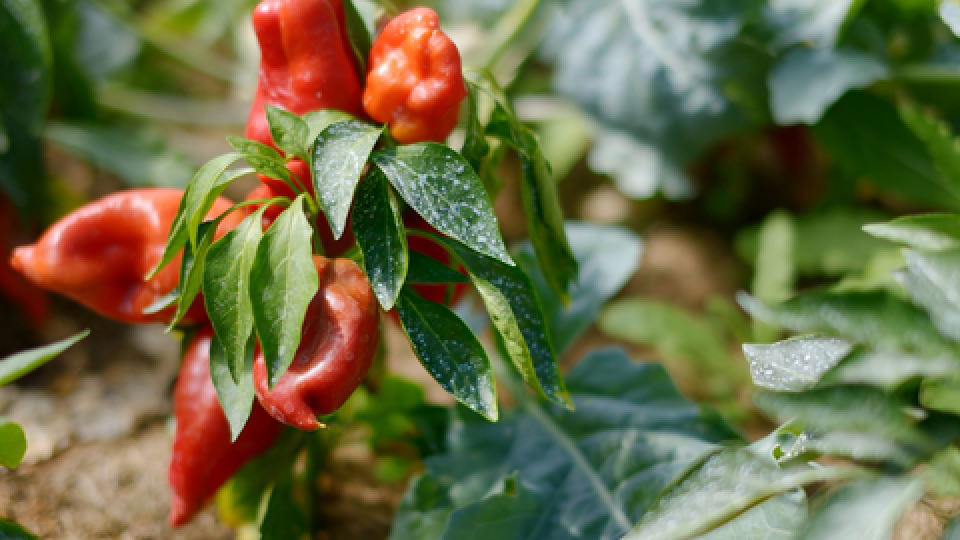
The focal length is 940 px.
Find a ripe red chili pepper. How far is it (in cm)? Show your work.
Position in the image: (115, 255)
Endpoints: (19, 271), (239, 223)
Size in the image = sqrt((239 - 19)^2 + (271 - 223)^2) = 225 px
Real size ≈ 9.4 cm
Depth = focal length * real size / size in the image = 940 * 9.4 / 225 = 39.3 cm
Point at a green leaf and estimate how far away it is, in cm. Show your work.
Position in the image: (283, 287)
Endpoints: (271, 387), (299, 197)
Size in the image = sqrt((299 - 271)^2 + (387 - 197)^2) = 192 px
Real size ≈ 6.7 cm
Depth = focal length * real size / size in the image = 940 * 6.7 / 192 = 32.8 cm
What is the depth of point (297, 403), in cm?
33.2
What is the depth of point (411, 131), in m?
0.365
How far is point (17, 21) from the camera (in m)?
0.500
